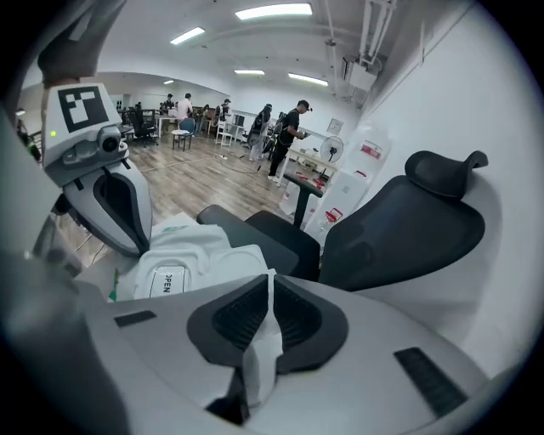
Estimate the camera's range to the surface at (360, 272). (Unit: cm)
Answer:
33.0 centimetres
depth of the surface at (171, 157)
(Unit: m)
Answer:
2.211 metres
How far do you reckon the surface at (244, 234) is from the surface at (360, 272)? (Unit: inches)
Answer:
14.1 inches
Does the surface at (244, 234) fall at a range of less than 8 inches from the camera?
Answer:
no
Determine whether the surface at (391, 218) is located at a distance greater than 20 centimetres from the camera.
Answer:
yes
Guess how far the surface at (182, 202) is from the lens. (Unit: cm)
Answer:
134.8 centimetres
